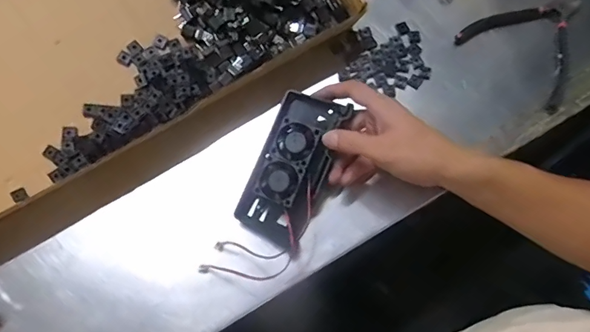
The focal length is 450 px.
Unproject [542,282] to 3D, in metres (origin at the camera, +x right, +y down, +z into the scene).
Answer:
(0.292, 0.137, 0.527)

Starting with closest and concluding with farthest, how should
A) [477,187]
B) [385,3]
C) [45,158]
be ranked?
[477,187]
[45,158]
[385,3]

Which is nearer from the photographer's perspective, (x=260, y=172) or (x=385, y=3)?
(x=260, y=172)

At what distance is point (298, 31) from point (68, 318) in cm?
36.7

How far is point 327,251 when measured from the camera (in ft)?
1.456

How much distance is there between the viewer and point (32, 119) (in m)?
0.464

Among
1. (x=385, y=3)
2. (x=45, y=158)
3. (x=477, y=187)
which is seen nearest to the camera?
(x=477, y=187)

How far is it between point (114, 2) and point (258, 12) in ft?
0.520

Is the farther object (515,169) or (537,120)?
(537,120)

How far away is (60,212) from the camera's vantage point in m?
0.467

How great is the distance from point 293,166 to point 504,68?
256 millimetres

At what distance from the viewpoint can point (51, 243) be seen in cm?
44.8

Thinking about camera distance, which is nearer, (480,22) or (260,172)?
(260,172)

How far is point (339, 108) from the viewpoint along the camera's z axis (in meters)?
0.437

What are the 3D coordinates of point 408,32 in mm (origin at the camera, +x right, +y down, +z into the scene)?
(128, -150, 502)

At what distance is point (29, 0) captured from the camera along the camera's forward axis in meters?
0.483

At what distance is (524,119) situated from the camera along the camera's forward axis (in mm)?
469

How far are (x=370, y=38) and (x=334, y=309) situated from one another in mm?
370

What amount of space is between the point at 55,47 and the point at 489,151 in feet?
1.529

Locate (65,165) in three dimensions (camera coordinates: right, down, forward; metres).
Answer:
(-0.232, 0.000, 0.454)

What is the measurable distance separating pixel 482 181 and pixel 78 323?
40.2 cm

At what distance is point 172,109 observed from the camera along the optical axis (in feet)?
1.509

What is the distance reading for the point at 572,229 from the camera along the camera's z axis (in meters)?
0.417
